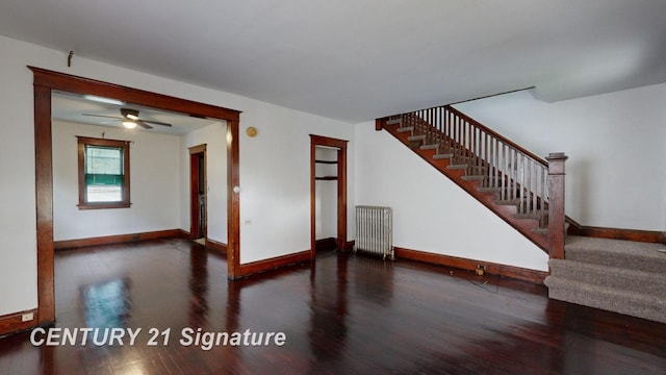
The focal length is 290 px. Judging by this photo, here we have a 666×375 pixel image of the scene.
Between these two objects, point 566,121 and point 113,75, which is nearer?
point 113,75

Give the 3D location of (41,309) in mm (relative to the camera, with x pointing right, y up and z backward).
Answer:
(-2771, -1161, -2730)

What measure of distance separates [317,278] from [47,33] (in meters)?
3.88

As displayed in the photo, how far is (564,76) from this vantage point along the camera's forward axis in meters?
3.51

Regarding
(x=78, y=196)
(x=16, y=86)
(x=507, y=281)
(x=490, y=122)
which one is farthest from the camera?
(x=78, y=196)

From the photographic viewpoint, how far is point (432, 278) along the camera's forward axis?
4203 mm

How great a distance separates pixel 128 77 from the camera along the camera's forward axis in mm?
3238

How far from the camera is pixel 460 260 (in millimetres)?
4676

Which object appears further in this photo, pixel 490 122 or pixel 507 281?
pixel 490 122

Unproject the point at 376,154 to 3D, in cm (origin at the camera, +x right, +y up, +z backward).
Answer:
(88, 67, -584)

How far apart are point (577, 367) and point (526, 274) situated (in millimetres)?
2108

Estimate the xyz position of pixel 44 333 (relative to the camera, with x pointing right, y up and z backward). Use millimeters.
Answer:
(-2639, -1336, -2629)

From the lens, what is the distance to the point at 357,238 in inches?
229

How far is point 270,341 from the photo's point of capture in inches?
99.3

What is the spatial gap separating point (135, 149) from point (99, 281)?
3.97 m

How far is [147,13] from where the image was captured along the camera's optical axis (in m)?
2.15

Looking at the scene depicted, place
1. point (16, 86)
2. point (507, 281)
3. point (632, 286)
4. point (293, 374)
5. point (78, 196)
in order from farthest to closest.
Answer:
point (78, 196) → point (507, 281) → point (632, 286) → point (16, 86) → point (293, 374)

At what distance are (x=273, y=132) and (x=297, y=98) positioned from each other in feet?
2.37

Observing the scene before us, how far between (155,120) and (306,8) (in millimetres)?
4970

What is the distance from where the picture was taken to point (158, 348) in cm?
240

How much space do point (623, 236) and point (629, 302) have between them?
160cm

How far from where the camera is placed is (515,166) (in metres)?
4.21

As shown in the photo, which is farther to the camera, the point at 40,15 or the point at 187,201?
the point at 187,201
